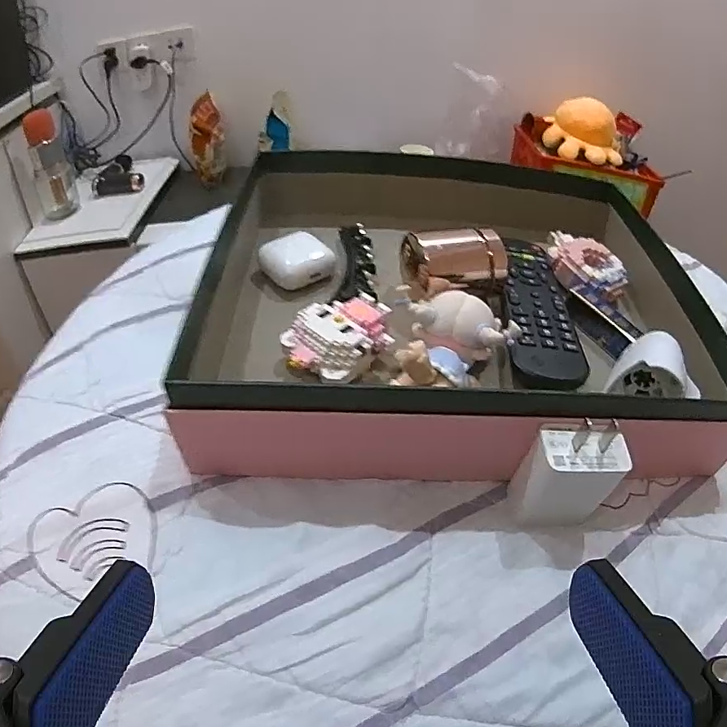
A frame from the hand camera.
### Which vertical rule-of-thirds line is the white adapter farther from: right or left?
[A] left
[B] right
A

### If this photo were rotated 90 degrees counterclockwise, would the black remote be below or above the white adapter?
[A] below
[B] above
A

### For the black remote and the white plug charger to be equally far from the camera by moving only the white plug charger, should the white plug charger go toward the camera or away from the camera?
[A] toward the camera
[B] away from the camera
B

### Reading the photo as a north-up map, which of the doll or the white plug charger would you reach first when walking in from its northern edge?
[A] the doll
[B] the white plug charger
A

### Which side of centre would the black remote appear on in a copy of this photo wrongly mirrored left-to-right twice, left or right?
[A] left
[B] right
B

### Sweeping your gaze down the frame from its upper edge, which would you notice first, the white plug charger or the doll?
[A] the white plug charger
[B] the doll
B

